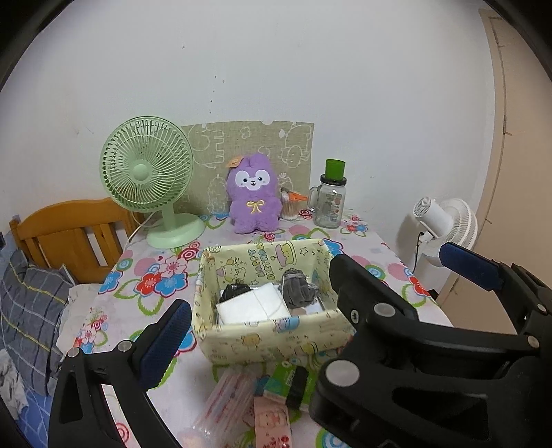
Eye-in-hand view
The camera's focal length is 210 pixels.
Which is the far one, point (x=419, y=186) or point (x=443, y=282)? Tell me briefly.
Of the pair point (x=419, y=186) and point (x=443, y=282), the one farther out is point (x=443, y=282).
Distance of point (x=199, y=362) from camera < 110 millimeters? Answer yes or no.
No.
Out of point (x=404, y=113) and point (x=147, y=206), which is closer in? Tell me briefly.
Point (x=404, y=113) and point (x=147, y=206) differ in depth, and the closer of them is point (x=147, y=206).
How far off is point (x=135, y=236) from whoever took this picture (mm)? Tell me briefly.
Relative to the camera, point (x=135, y=236) sits at a depth of 525 millimeters.
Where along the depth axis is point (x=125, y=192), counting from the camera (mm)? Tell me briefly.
Point (x=125, y=192) appears at a camera distance of 353 millimeters.
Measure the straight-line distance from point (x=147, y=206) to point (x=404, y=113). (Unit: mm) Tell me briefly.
The straight-line distance between point (x=147, y=206) and point (x=404, y=113) is 844 millimeters.
